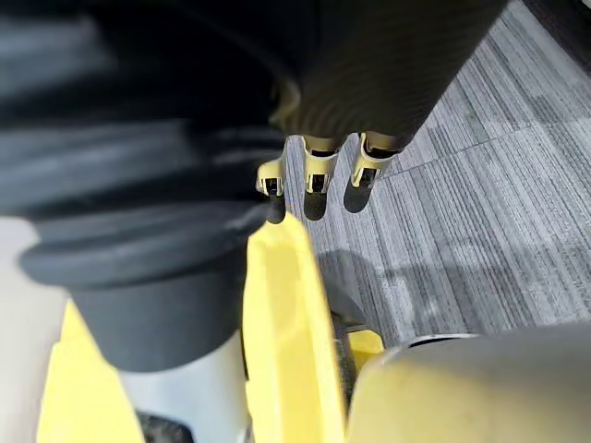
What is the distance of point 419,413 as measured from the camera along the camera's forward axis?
8.5 cm

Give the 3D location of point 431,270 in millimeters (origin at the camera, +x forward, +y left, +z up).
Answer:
(536, -276, -73)

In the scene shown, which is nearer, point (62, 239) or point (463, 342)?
point (62, 239)

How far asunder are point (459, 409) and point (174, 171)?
92mm

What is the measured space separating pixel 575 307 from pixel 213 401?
0.602 m

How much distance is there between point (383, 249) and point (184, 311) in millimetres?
574

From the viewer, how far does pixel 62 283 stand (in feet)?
0.167

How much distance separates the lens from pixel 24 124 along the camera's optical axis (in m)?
0.039

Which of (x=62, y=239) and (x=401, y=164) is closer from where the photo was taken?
(x=62, y=239)

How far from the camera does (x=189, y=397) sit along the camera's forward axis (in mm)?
65

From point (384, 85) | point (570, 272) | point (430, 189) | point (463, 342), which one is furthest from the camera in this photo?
point (430, 189)

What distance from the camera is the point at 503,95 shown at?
1.933 feet

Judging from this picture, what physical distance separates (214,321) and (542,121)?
744 millimetres

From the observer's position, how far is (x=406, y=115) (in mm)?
79

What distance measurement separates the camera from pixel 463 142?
0.594 metres

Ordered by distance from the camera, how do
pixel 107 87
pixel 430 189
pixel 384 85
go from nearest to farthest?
pixel 107 87
pixel 384 85
pixel 430 189

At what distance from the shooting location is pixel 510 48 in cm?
61.5

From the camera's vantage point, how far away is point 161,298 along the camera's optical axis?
55 millimetres

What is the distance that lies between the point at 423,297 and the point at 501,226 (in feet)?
0.631

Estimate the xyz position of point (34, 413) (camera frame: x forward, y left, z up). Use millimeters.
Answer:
(332, 304, -217)

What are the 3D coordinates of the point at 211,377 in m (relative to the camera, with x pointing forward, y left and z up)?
(0.065, 0.018, -0.033)

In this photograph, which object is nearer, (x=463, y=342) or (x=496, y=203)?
(x=463, y=342)

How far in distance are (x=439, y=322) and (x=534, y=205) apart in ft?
0.896
